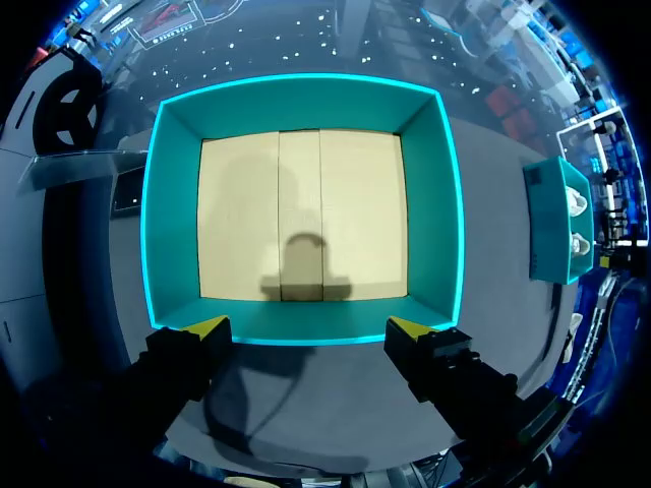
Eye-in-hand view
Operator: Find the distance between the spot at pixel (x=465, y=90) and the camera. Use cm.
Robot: I'd estimate 34.2 centimetres.
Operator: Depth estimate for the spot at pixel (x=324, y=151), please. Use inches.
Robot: Looks like 12.9 inches.
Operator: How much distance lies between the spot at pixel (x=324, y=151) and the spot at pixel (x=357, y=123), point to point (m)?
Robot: The distance is about 0.073 metres.
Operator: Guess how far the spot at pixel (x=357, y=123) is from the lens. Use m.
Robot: Approximately 0.306 metres.
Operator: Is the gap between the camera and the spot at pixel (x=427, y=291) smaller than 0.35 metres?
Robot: yes
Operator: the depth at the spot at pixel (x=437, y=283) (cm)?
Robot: It's roughly 24.7 centimetres from the lens.
